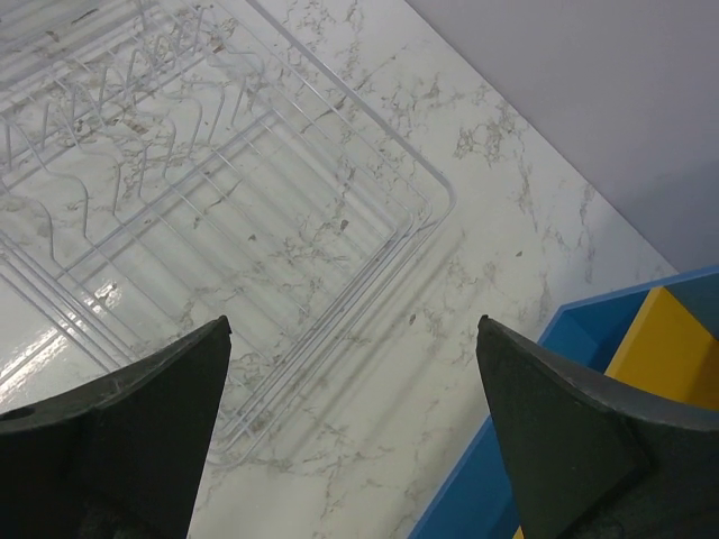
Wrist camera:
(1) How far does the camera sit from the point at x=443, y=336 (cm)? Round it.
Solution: about 49 cm
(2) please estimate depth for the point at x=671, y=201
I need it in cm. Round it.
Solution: about 56 cm
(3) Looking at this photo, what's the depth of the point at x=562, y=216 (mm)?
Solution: about 587 mm
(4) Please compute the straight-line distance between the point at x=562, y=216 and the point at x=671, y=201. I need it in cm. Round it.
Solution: about 13 cm
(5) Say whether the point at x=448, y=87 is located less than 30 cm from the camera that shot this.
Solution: no
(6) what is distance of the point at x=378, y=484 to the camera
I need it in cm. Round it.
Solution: about 43 cm
